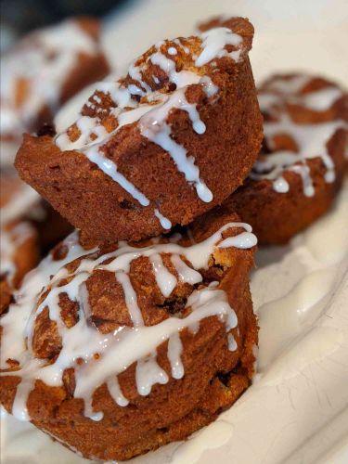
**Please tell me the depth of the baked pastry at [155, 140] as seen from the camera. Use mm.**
210 mm.

